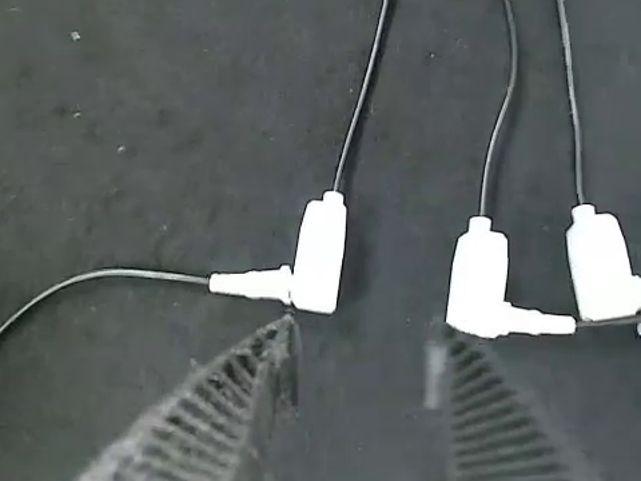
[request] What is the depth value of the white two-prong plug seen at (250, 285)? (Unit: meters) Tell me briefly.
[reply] Depth: 0.29 metres.
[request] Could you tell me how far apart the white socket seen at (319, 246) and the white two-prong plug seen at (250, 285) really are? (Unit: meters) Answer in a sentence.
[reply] It comes to 0.04 metres.
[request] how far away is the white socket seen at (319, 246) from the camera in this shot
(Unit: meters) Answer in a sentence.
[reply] It's 0.28 metres away.
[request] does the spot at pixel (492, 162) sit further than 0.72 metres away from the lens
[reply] No.
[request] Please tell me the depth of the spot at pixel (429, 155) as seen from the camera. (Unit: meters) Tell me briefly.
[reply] Depth: 0.31 metres.
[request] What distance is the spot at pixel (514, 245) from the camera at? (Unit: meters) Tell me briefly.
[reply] Looks like 0.31 metres.
